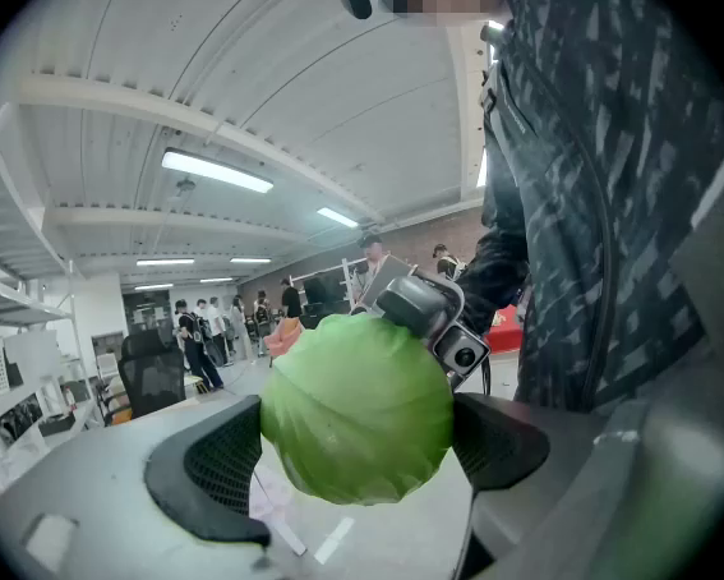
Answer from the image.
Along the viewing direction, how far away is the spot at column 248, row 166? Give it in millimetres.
approx. 1832 mm

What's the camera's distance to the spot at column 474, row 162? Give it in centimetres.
approx. 265.4 cm

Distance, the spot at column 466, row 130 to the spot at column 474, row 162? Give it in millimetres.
approx. 1150 mm

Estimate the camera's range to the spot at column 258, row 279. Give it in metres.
approx. 5.315 m

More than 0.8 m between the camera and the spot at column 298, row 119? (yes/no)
yes

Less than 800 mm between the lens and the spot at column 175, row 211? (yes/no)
no

